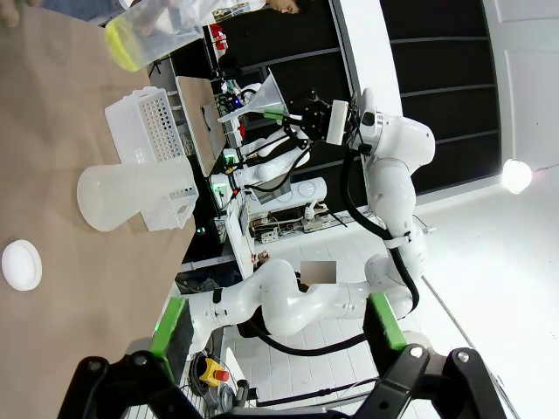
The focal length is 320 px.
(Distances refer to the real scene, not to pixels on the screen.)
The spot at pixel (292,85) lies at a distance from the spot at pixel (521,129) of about 378 cm.
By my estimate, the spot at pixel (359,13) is 369 cm from the camera.
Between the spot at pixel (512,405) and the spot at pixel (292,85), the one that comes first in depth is the spot at pixel (512,405).
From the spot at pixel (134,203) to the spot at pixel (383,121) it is 46 cm.
